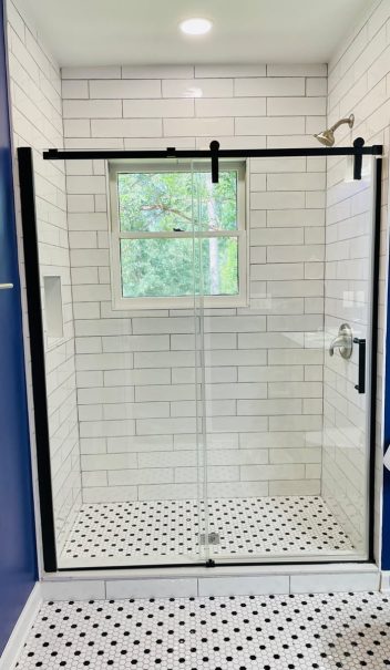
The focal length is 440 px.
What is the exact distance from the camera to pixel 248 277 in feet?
8.42

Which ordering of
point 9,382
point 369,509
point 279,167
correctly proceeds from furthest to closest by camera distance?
point 279,167 → point 369,509 → point 9,382

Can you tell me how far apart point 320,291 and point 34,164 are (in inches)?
63.9

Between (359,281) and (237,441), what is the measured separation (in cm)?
120

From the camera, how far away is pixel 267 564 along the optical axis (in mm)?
2061

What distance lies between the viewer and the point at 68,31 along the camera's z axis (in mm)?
2096

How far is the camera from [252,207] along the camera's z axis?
100.0 inches

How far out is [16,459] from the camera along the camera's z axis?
179 centimetres

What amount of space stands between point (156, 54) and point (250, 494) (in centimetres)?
255

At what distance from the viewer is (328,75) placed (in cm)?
250

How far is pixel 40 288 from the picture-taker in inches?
76.2

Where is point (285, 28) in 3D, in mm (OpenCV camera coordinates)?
(430, -1462, 2105)

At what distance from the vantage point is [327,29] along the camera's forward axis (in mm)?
2133

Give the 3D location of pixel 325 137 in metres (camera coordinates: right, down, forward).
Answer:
(0.65, -0.98, 2.20)

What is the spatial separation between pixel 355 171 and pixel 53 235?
57.2 inches

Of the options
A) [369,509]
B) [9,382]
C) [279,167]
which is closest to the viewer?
[9,382]

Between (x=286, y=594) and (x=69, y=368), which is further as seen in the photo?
(x=69, y=368)

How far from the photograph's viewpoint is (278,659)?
163cm

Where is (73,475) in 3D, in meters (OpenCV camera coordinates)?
(-0.68, 0.79, 2.49)

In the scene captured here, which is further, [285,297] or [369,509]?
[285,297]

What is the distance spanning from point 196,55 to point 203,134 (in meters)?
0.39

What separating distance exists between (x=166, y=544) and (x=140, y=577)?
0.26 m
